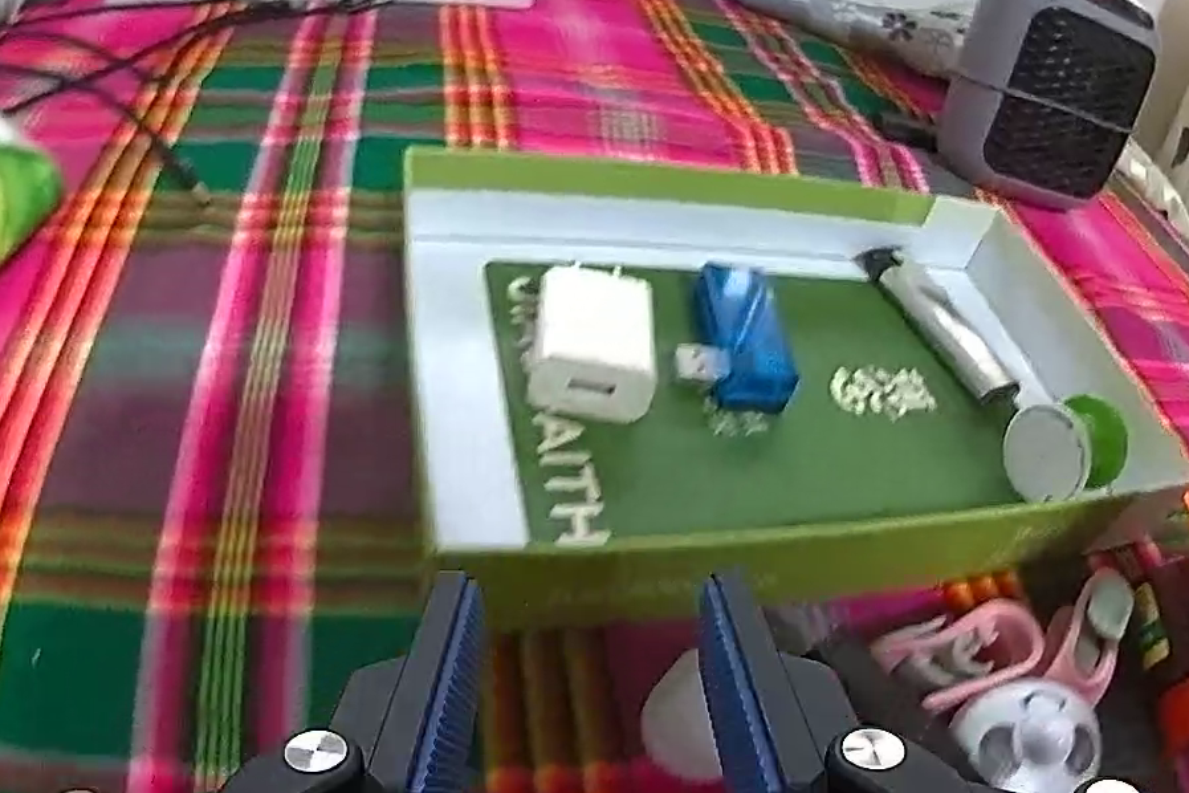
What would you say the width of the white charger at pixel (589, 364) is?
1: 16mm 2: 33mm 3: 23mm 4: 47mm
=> 2
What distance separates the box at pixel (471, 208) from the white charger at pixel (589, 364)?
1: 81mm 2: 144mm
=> 1
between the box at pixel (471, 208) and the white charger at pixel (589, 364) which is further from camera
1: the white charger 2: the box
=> 2
